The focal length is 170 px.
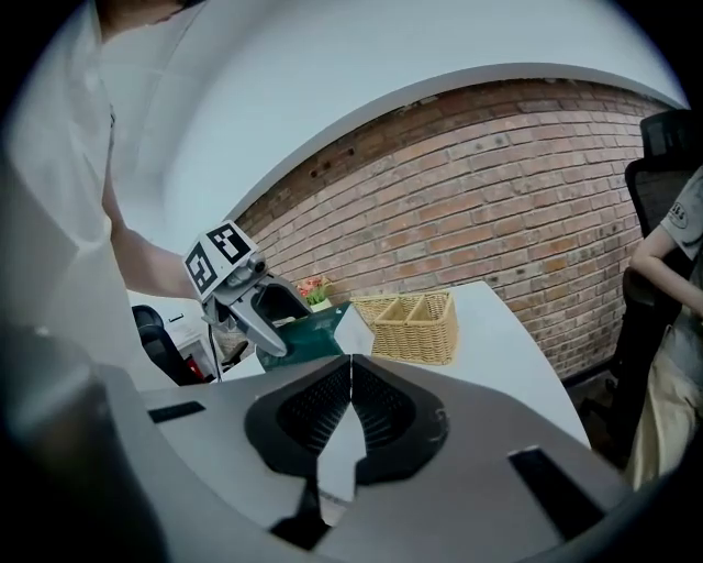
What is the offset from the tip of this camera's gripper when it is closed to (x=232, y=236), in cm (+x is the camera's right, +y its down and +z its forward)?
(-15.6, -11.2, 8.5)

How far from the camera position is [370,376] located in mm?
85

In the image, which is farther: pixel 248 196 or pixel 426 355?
pixel 248 196

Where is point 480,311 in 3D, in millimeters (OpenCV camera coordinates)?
(307, 75, 341)

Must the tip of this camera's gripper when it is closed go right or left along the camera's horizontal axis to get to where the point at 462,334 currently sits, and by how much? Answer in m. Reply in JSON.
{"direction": "right", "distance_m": 0.233}

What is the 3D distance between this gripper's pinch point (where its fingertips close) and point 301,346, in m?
0.106

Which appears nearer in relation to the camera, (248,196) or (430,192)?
(430,192)

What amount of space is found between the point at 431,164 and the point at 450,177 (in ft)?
0.271

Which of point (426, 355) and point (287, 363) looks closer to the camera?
point (287, 363)

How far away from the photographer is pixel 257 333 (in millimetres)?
185

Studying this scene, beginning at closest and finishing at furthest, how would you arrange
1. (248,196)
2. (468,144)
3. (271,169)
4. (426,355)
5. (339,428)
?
(339,428) → (426,355) → (468,144) → (271,169) → (248,196)

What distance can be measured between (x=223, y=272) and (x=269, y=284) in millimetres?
84

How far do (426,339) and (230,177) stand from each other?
1159 millimetres

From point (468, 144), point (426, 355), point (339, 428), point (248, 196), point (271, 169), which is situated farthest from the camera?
point (248, 196)

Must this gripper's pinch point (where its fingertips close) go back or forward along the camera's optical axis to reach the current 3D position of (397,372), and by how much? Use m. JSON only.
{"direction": "back", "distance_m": 0.023}

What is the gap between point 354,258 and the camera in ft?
2.278

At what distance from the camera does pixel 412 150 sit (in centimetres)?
48.8

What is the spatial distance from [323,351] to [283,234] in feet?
2.593

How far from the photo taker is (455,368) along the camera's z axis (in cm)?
22.7

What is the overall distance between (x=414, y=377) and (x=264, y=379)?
7.5 cm

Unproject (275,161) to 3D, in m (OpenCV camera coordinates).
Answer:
(-0.328, -0.503, 0.572)

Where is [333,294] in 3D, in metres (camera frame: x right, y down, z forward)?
(-0.095, 0.064, 0.788)

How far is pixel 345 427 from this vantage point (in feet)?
0.643

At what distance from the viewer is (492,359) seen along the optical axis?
0.207 metres

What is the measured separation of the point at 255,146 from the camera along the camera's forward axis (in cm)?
59.9

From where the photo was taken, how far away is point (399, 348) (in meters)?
0.293

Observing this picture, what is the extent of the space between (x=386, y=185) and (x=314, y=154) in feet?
1.219
